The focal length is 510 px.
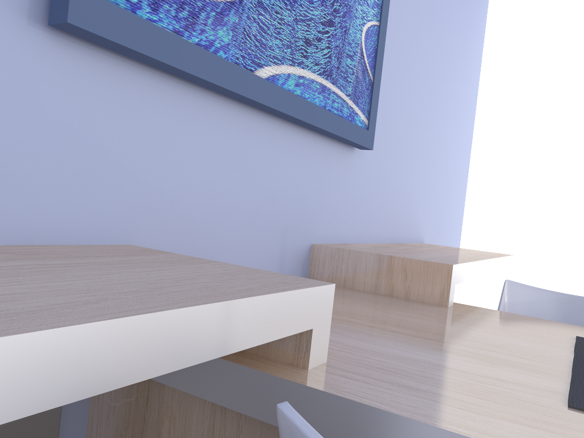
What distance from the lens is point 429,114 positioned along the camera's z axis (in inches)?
103

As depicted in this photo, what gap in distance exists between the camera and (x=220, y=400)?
74 cm

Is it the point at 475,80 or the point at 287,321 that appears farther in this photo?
the point at 475,80

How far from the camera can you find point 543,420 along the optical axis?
637 millimetres

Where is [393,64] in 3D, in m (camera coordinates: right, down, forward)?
(0.42, -0.65, 2.12)

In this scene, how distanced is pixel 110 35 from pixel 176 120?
0.89 feet

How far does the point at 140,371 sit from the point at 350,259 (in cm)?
119

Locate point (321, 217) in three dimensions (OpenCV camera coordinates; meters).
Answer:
(0.10, 0.00, 1.71)

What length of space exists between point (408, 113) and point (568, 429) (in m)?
1.90

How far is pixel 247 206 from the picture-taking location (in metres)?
1.34

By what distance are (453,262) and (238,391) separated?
1.02m

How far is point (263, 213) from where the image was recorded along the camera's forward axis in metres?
1.41

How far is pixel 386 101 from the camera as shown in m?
2.10

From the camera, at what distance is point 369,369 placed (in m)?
0.77

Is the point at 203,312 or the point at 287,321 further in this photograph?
the point at 287,321

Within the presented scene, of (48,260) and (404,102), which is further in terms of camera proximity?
(404,102)

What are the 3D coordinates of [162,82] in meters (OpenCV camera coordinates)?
(-0.27, -0.28, 1.05)

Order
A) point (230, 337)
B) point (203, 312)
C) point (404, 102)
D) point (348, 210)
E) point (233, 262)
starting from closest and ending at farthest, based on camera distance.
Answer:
point (203, 312) < point (230, 337) < point (233, 262) < point (348, 210) < point (404, 102)

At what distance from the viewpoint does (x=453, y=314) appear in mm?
1332

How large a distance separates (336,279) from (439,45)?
162 cm

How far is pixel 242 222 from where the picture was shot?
1331 mm

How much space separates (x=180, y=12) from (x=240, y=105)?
33 centimetres

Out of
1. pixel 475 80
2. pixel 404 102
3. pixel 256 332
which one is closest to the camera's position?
pixel 256 332
